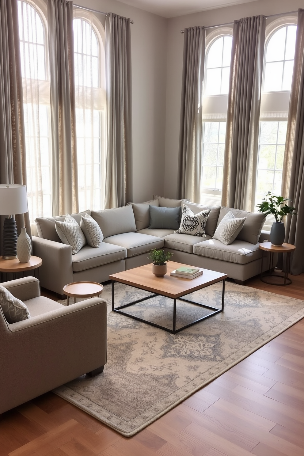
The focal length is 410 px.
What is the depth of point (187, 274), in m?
4.637
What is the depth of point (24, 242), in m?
4.598
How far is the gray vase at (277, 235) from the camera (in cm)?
565.2
